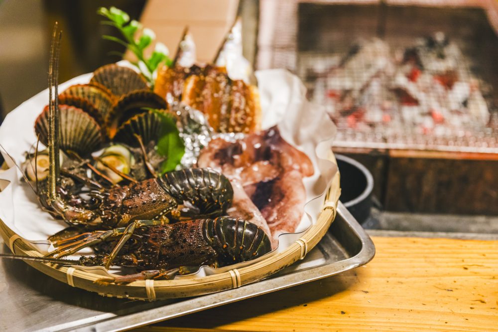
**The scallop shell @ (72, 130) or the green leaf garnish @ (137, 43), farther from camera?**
The green leaf garnish

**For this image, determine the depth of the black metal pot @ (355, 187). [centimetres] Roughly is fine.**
Around 75cm

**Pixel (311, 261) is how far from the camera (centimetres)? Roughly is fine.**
Around 58cm

